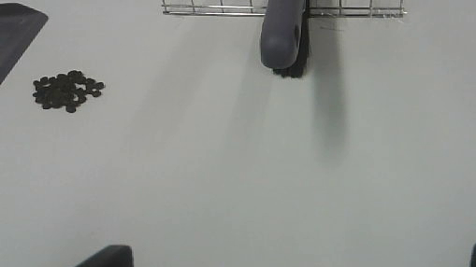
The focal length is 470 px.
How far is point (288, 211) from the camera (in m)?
0.403
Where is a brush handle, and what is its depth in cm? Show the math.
Location: (281, 27)
Endpoints: (267, 3), (303, 11)
Span in pixels = sqrt((303 - 267)**2 + (11 - 3)**2) = 37 px
Actual span ~ 2.9 cm
Depth = focal length * actual span / span in pixels = 470 * 2.9 / 37 = 36.8 cm
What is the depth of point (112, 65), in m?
0.532
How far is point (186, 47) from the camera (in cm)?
54.9
